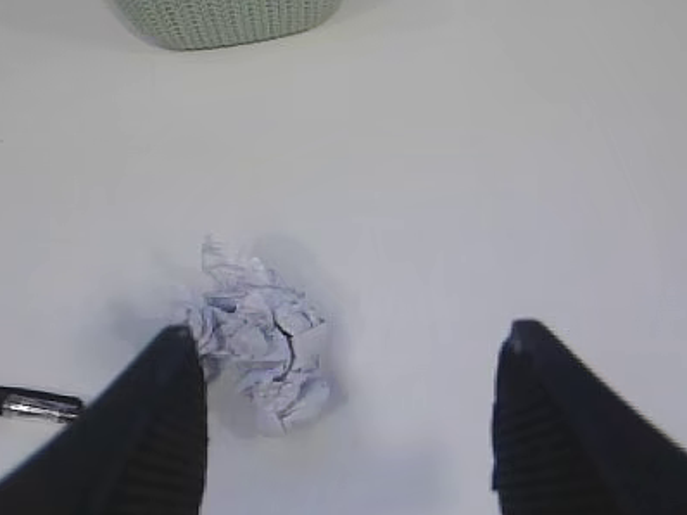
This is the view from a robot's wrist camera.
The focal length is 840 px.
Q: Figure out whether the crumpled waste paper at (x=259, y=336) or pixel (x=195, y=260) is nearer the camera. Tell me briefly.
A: The crumpled waste paper at (x=259, y=336), it seems.
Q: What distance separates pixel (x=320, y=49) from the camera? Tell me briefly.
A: It's 486 millimetres away.
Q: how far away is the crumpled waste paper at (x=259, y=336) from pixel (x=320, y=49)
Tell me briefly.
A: Around 195 millimetres.
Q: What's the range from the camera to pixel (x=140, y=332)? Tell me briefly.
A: Its depth is about 416 millimetres.
